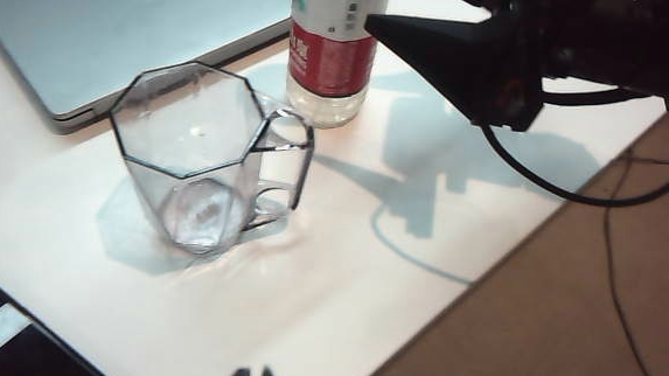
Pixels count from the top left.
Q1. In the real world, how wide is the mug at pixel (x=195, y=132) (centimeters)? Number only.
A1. 9.3

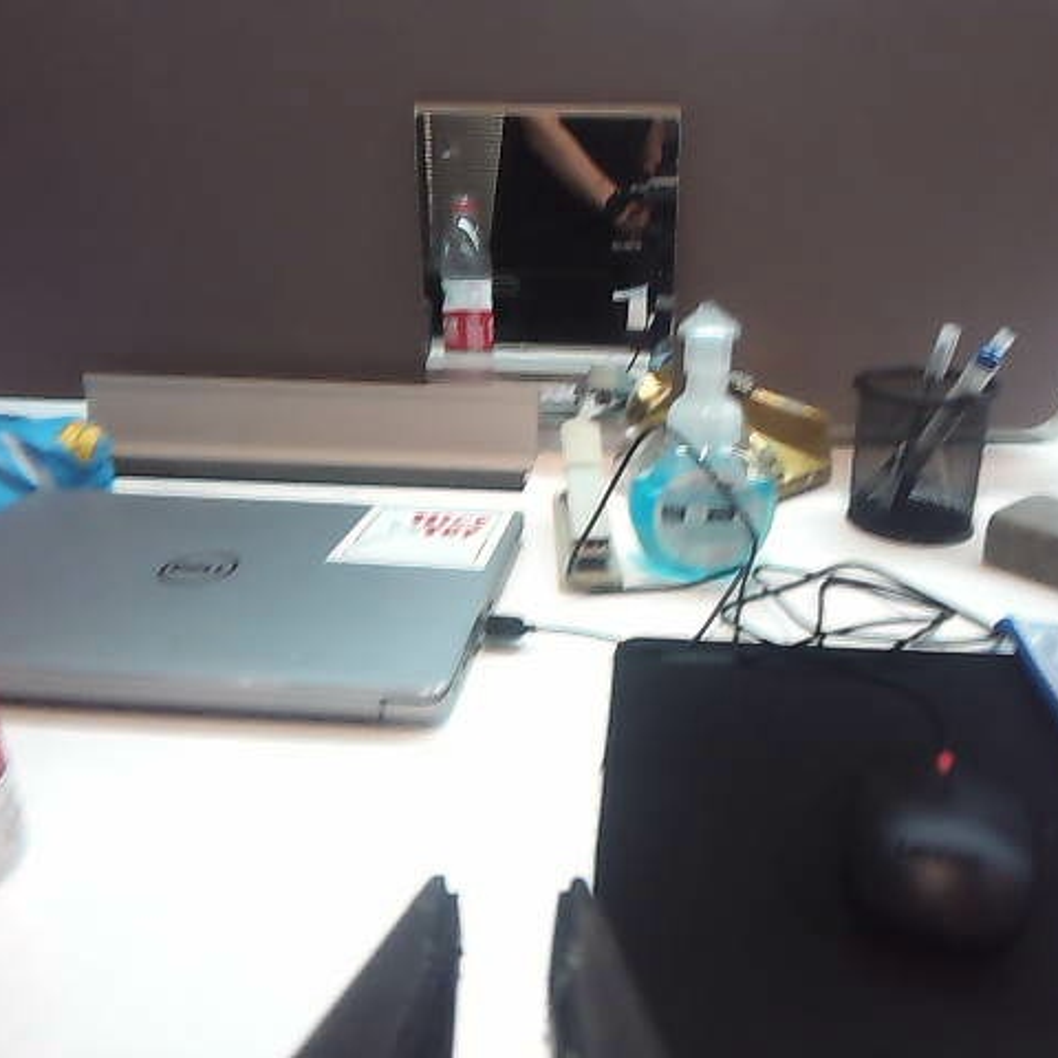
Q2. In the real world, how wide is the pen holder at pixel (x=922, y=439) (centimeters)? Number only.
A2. 7.7

